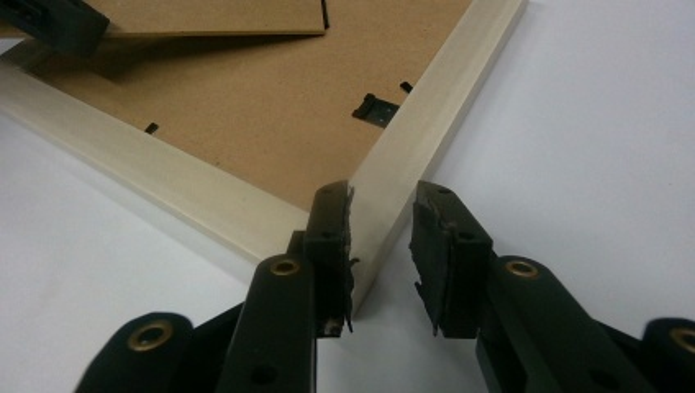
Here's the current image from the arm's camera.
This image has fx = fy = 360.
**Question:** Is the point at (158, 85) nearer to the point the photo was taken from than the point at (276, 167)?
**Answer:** Nope.

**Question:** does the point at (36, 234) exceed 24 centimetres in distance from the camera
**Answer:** Nope.

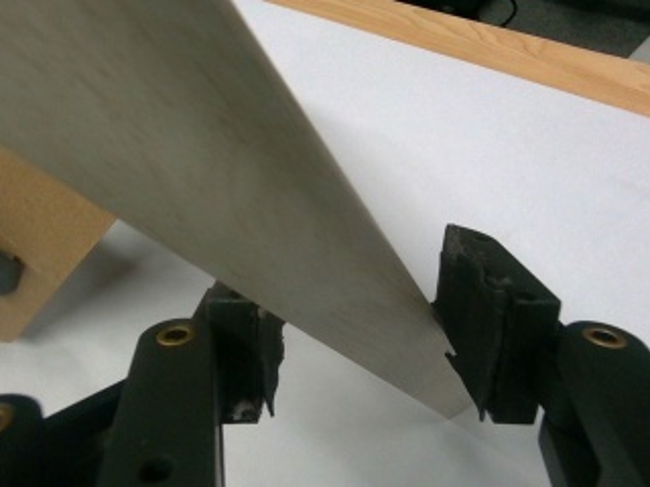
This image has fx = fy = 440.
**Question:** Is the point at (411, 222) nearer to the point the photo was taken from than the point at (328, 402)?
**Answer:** Nope.

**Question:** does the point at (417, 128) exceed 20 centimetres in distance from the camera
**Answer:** Yep.

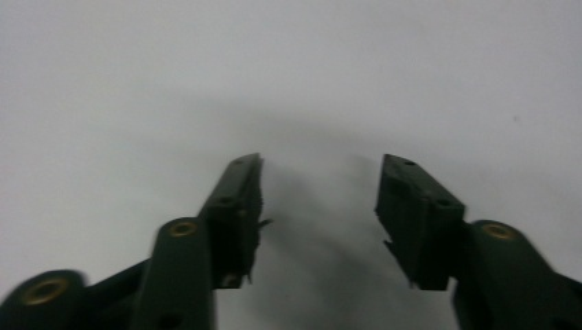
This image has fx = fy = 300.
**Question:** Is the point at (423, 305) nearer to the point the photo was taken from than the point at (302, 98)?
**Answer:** Yep.

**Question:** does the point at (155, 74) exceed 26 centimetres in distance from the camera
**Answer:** Nope.

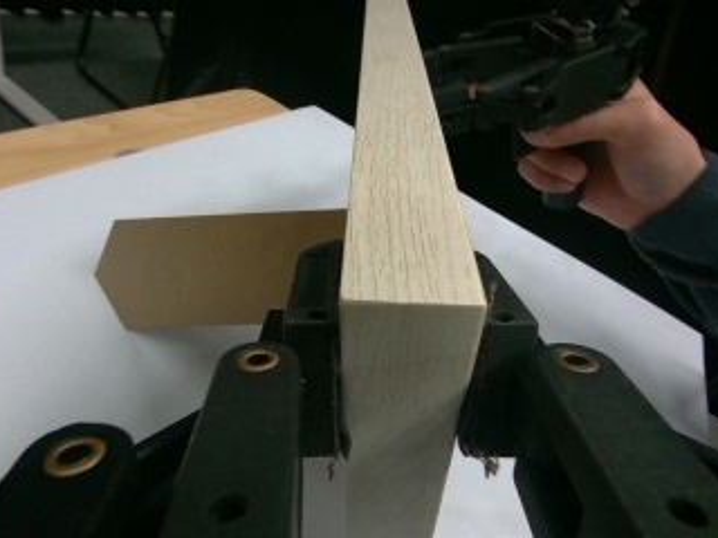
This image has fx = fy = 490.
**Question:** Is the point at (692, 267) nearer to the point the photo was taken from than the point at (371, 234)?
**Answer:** Nope.

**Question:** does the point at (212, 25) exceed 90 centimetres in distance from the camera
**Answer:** Yep.

